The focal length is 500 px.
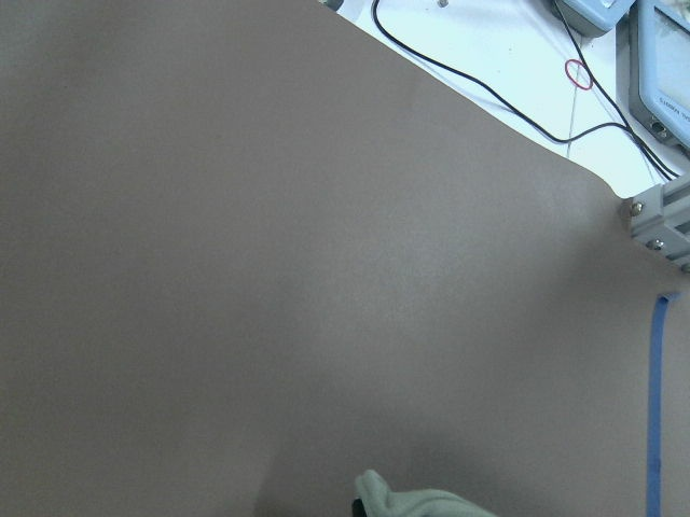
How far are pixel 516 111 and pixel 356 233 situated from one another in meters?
0.334

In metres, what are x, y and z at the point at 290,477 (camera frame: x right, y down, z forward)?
(-0.021, 0.081, 0.188)

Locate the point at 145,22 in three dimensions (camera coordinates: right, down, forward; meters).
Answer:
(-0.094, -0.113, 0.235)

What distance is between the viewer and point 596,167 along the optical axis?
0.518 m

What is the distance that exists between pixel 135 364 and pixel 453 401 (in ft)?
0.449

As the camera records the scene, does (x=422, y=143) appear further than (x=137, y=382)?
Yes

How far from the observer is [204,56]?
242mm

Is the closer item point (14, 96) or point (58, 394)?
point (58, 394)

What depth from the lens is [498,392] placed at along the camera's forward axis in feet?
0.793

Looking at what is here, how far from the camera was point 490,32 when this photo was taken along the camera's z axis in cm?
52.8

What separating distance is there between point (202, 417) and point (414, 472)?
0.091 metres

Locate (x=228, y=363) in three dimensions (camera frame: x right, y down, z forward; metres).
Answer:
(-0.046, 0.040, 0.194)

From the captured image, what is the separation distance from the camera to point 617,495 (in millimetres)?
250

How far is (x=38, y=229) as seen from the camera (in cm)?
18.4

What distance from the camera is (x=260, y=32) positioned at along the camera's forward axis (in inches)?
10.32

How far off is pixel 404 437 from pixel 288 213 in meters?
0.111

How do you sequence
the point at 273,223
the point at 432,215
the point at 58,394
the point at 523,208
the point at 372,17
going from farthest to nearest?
the point at 372,17 → the point at 523,208 → the point at 432,215 → the point at 273,223 → the point at 58,394

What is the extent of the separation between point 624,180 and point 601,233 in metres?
0.261

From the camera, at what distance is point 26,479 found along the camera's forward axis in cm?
15.6

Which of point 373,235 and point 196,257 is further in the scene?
point 373,235

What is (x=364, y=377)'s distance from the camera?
216 mm

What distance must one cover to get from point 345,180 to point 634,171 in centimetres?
43.3

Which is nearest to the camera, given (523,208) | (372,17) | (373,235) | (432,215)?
(373,235)
